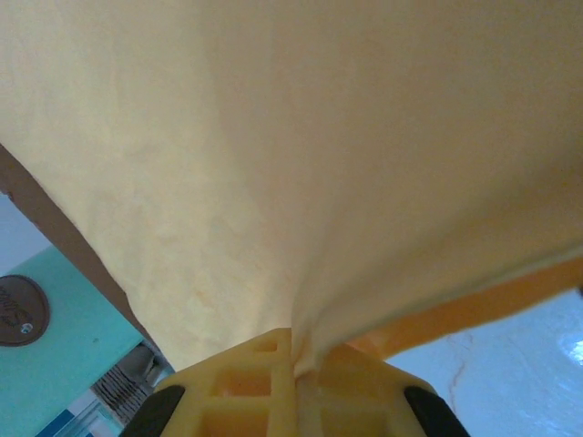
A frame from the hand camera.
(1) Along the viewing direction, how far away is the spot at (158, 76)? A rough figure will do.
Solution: 8 centimetres
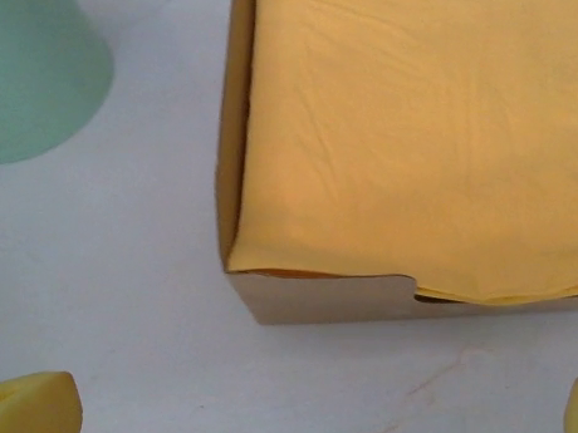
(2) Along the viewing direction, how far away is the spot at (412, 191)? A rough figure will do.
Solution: 18 centimetres
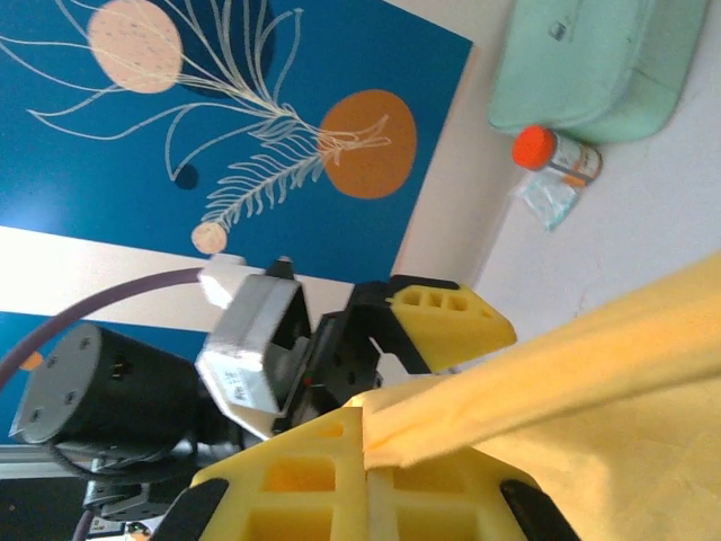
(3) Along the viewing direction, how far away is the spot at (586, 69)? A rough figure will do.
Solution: 51 centimetres
